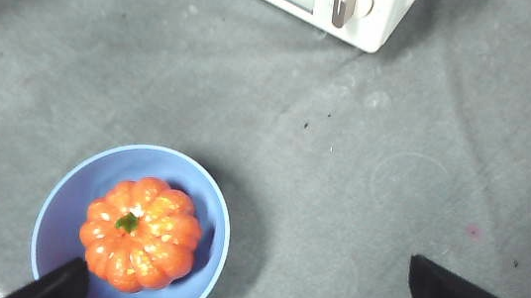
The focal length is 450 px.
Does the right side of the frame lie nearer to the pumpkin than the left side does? no
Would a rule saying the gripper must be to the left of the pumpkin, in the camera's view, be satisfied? no
